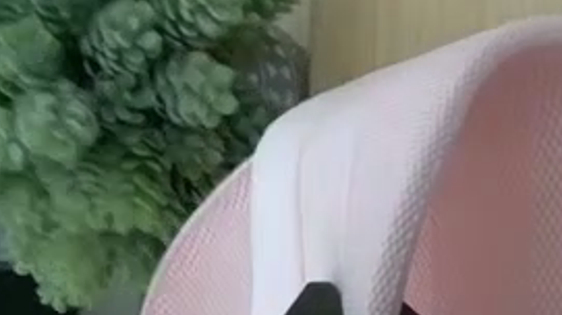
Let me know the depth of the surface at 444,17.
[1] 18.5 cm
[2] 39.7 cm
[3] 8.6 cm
[1] 18.5 cm
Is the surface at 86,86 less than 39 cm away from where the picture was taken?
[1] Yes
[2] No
[1] Yes
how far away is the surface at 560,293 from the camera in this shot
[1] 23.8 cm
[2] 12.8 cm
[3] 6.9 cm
[2] 12.8 cm
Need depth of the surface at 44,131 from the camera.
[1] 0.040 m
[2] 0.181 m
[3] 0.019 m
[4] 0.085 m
[2] 0.181 m
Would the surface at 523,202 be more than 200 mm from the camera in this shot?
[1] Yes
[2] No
[2] No
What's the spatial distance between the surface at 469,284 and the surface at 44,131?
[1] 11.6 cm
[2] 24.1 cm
[1] 11.6 cm
